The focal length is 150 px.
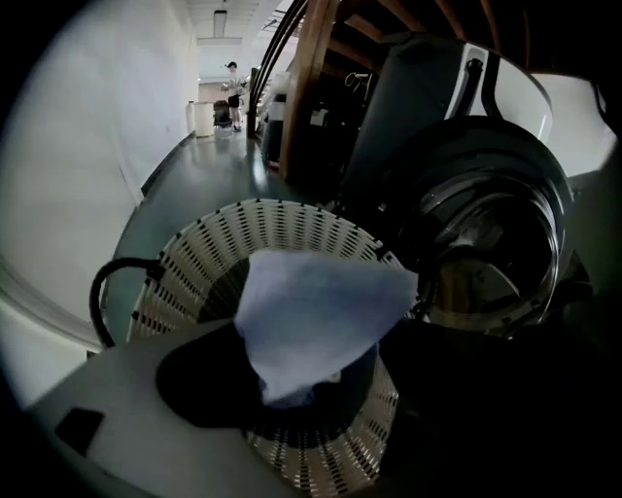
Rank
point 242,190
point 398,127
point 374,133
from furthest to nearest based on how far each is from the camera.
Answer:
point 242,190, point 374,133, point 398,127

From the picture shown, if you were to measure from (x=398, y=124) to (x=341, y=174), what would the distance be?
0.982 metres

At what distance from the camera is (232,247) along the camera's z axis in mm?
284

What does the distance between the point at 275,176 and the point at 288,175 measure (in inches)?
7.75

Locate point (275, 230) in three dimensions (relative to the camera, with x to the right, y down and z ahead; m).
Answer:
(-0.084, -0.041, 0.323)

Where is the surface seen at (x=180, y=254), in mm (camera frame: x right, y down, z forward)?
(-205, 9, 181)

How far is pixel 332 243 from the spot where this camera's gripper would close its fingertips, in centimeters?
21.6

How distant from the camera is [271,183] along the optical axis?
1128 mm

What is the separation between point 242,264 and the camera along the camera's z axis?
0.316 m

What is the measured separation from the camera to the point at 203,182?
3.250 feet

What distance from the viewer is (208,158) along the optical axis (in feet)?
4.455

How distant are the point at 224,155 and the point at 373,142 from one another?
1.819m

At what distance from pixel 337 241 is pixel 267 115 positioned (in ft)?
4.847

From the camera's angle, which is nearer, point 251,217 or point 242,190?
point 251,217

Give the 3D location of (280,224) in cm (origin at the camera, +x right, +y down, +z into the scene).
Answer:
(-7.1, -5.3, 31.6)

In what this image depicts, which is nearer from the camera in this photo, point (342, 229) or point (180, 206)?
point (342, 229)

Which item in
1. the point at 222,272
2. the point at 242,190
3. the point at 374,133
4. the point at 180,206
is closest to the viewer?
the point at 222,272

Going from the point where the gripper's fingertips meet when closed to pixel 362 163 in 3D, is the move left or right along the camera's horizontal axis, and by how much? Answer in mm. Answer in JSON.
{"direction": "right", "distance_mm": 202}

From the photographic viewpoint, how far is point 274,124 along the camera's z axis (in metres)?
1.013

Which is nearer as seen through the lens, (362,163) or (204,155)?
(362,163)

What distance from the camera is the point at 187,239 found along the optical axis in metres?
0.191

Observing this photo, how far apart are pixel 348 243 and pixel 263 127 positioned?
1.599 meters

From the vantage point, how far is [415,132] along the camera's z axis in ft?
1.140

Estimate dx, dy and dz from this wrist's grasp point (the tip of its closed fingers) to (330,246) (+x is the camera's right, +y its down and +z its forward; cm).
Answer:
(3.2, -5.7, 21.0)

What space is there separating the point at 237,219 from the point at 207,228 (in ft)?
0.200

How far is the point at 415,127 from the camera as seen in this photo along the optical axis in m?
0.340
